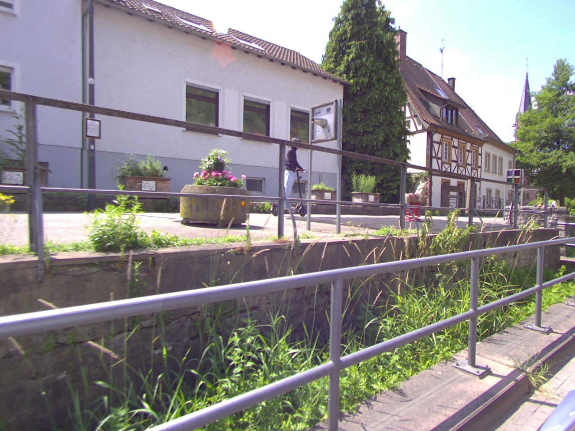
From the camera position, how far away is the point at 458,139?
24.5 meters

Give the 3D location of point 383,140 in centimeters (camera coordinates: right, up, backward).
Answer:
(534, 398, -1959)

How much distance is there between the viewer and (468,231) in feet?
18.7

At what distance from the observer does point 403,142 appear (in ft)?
67.1

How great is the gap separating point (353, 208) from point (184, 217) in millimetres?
8569

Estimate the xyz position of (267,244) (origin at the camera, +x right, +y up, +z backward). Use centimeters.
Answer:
(-17, -25, -326)

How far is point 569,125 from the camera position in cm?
3483

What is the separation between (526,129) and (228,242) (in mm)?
41433

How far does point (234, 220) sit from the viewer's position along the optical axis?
4.97 m

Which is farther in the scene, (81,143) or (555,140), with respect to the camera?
(555,140)

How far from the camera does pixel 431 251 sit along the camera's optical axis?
15.1 feet

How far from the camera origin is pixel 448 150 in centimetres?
2358

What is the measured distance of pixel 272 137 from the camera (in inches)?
134

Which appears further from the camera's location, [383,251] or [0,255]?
[383,251]

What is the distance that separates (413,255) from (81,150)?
11246mm

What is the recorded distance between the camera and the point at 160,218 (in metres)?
5.91

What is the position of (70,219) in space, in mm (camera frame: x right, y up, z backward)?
(-2989, -48, -5004)

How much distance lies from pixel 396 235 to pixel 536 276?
411 centimetres

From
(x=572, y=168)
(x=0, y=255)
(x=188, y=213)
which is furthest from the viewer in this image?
(x=572, y=168)

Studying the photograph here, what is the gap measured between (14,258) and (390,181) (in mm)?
18711

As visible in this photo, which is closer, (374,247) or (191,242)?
(191,242)

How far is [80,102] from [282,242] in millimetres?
1915

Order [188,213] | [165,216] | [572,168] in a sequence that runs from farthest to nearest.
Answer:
[572,168] > [165,216] > [188,213]
